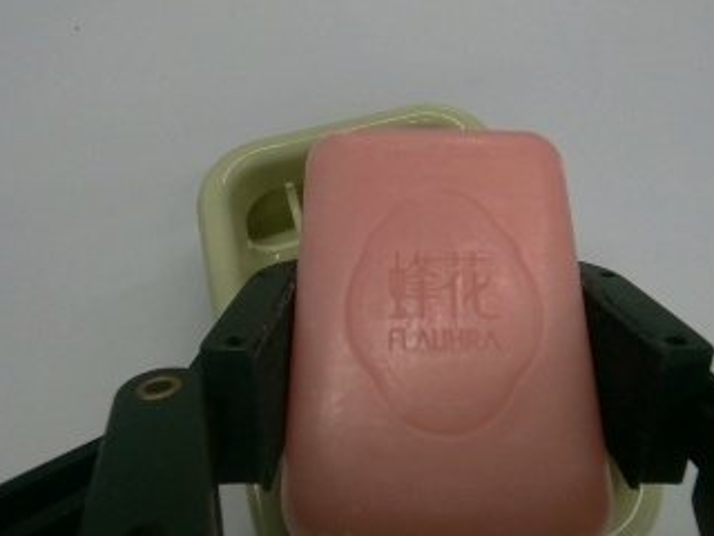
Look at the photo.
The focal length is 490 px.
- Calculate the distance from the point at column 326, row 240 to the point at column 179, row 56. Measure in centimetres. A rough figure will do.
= 15
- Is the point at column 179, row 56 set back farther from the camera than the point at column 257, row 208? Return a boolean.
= True
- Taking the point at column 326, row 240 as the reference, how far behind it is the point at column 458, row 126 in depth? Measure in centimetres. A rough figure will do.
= 6
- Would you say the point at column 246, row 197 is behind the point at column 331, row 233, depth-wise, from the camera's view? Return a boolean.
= True
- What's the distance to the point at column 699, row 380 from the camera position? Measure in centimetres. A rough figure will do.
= 7
